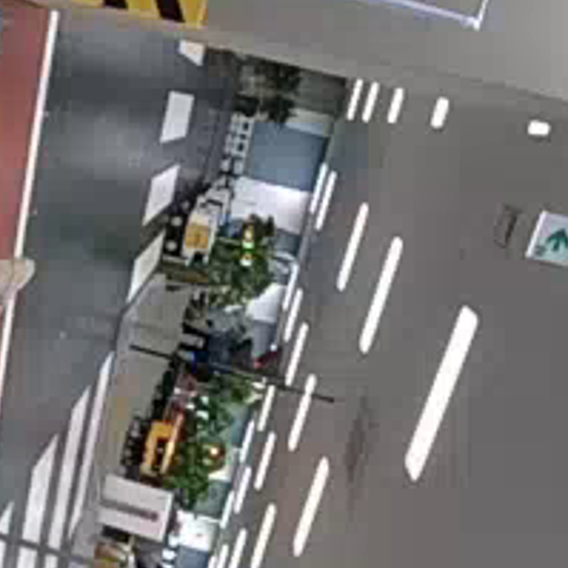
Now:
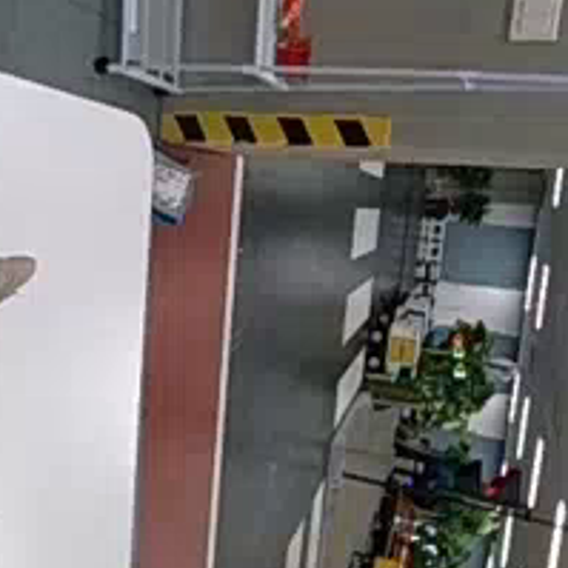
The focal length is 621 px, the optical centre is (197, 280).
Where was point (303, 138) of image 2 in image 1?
[119, 2]
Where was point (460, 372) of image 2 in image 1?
[247, 260]
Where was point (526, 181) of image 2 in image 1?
[331, 91]
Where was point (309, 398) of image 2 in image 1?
[104, 274]
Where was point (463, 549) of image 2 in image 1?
[230, 415]
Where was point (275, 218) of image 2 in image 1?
[87, 87]
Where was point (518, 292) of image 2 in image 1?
[306, 194]
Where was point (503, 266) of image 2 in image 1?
[298, 169]
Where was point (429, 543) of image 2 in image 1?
[202, 410]
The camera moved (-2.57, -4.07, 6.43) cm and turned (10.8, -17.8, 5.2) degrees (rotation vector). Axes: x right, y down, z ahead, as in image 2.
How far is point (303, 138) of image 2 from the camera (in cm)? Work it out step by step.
Same point in image 1: (119, 2)
Lens distortion: small
Corrected for the turn = (119, 2) rotated by (-10.8, 17.8, -5.2) degrees = (294, 132)
Shift in x = 294 - 303 = -9 px, too small to triangulate
Depth by eye: about 204.4 cm
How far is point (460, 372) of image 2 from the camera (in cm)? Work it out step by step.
Same point in image 1: (247, 260)
Lens distortion: small
Corrected for the turn = (247, 260) rotated by (-10.8, 17.8, -5.2) degrees = (459, 367)
Shift in y = 367 - 372 = -5 px, too small to triangulate
Depth by eye: about 870.3 cm
